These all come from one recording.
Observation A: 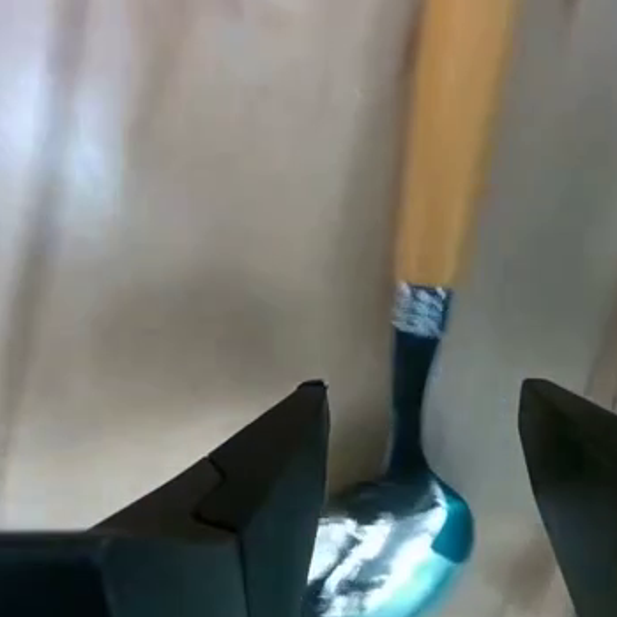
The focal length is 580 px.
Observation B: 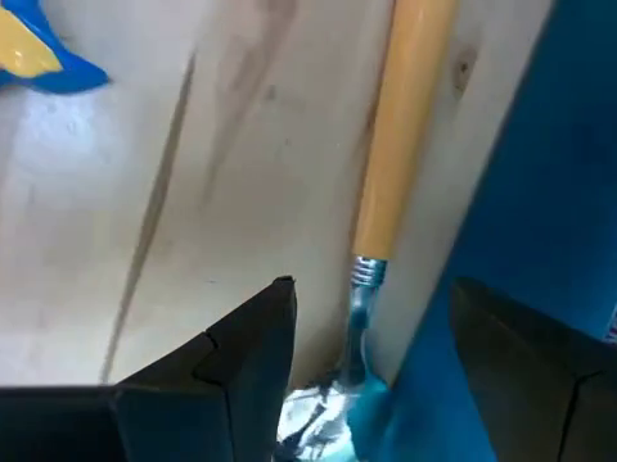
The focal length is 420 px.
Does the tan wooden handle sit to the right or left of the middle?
right
